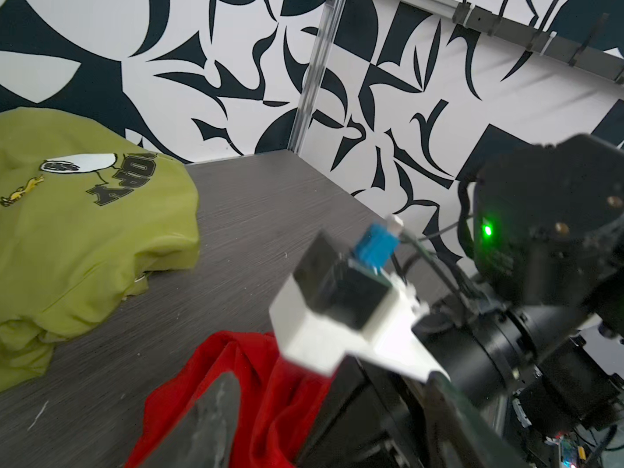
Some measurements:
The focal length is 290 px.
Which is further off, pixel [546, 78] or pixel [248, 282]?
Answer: Pixel [546, 78].
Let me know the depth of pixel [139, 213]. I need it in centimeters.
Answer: Approximately 36.5 cm.
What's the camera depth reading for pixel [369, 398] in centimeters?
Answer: Approximately 15.1 cm.
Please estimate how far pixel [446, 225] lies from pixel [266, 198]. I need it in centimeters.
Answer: Approximately 45.9 cm.
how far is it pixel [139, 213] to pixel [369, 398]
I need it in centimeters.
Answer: Approximately 33.6 cm.
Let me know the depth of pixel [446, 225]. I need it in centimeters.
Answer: Approximately 73.8 cm.
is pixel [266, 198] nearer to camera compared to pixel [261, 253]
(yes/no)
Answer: No.
